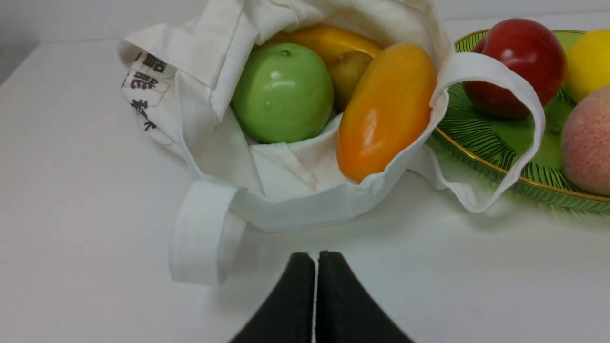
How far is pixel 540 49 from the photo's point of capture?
0.33 meters

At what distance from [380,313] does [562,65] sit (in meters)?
0.33

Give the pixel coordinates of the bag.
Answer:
(286, 200)

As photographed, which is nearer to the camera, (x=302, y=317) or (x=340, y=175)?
(x=302, y=317)

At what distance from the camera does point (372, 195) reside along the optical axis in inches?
10.46

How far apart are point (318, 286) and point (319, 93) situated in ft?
0.79

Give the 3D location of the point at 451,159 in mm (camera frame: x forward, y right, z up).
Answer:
(356, 119, 14)

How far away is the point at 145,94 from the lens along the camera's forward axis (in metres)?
0.28

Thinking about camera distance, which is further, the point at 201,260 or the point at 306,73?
the point at 306,73

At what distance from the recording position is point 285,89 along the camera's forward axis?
12.21 inches

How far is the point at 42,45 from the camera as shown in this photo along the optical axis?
58.2 centimetres

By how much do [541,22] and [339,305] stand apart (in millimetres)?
640

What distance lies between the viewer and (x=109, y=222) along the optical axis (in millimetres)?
344

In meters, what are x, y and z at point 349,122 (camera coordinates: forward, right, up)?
(0.294, 0.029, 0.037)

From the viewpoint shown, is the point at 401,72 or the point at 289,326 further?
the point at 401,72

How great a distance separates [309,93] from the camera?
317mm

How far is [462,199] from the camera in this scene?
299 mm

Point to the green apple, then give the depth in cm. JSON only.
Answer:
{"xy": [283, 92], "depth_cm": 31.0}

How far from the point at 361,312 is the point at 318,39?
312mm
